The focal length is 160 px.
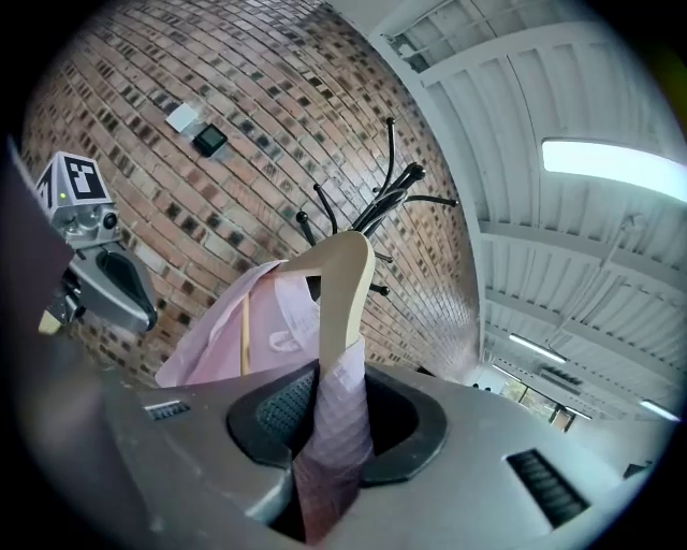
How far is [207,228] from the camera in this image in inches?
16.89

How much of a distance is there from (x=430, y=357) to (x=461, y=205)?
1599mm

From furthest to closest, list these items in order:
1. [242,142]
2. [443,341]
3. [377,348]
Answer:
[443,341] > [377,348] > [242,142]

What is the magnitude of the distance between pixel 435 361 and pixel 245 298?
2.295 metres

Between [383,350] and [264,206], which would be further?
[383,350]

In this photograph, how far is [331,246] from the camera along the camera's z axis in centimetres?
13.5

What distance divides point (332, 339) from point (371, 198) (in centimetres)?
72.4

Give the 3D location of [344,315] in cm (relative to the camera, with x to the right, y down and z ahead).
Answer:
(0.2, 2.8, 10.4)

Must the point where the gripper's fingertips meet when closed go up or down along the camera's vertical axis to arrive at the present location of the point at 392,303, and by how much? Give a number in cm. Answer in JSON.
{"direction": "down", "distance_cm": 14.0}

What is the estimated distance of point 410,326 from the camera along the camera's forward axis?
1137 mm

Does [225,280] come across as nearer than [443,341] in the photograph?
Yes

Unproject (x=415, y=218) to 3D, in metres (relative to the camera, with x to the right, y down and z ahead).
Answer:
(0.440, -0.314, 0.880)

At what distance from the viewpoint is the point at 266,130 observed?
0.429 metres

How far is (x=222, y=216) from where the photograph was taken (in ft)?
1.457

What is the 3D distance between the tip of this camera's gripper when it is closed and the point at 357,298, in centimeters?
4.0

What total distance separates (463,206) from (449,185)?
321mm

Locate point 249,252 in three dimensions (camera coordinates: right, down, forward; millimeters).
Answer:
(-318, -65, 515)

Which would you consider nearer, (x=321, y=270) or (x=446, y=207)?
(x=321, y=270)

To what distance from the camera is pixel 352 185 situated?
0.637m

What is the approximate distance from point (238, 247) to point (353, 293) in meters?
0.534

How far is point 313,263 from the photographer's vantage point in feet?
0.453

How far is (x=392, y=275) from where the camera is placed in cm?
88.7

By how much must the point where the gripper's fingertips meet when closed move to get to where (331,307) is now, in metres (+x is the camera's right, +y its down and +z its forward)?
(0.000, -0.028, 0.004)

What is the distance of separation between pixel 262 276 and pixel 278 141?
553mm

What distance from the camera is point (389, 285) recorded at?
2.937ft

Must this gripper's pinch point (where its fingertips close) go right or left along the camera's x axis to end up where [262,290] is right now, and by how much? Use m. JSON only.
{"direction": "left", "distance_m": 0.090}

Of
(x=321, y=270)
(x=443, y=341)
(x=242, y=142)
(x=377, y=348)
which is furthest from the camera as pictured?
(x=443, y=341)
